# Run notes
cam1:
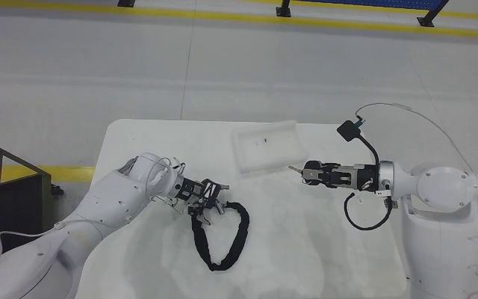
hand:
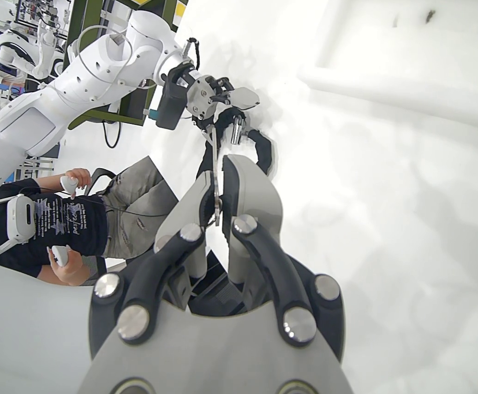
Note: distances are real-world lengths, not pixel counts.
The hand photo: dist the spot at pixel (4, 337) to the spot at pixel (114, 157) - 2399 millimetres
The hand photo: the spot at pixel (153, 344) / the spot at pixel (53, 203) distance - 1004 millimetres
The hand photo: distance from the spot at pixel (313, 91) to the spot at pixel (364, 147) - 124 millimetres
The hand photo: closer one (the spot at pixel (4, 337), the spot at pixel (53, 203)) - the spot at pixel (4, 337)
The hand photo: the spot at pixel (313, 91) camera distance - 342 millimetres
